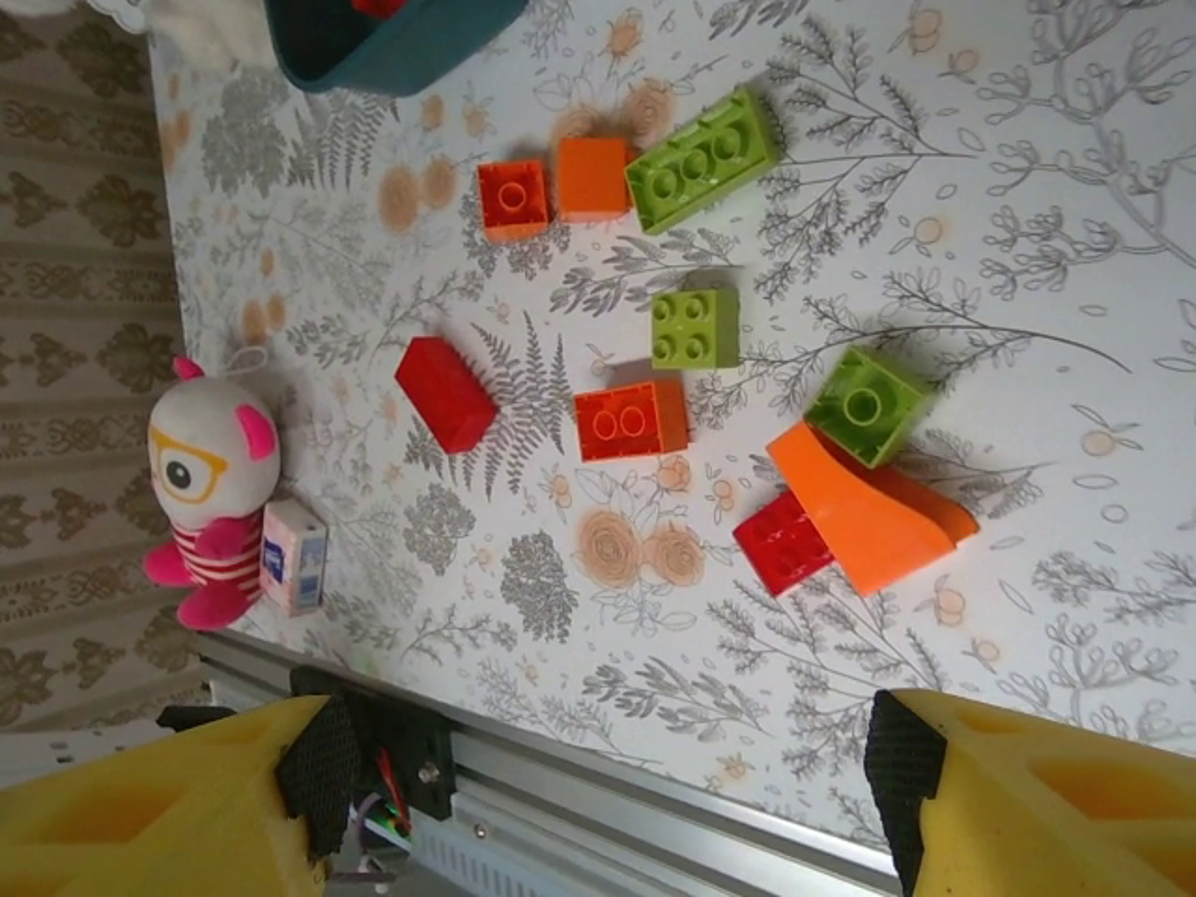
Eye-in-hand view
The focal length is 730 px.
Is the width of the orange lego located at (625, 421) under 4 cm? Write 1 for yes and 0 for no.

1

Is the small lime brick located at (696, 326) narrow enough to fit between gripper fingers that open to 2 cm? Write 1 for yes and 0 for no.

0

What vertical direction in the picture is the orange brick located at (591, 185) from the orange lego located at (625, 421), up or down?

Up

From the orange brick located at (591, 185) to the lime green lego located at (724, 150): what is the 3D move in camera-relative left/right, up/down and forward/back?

5.4 cm right, then 0.5 cm up, then 2.7 cm back

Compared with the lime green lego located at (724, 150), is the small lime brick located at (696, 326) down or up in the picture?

Down

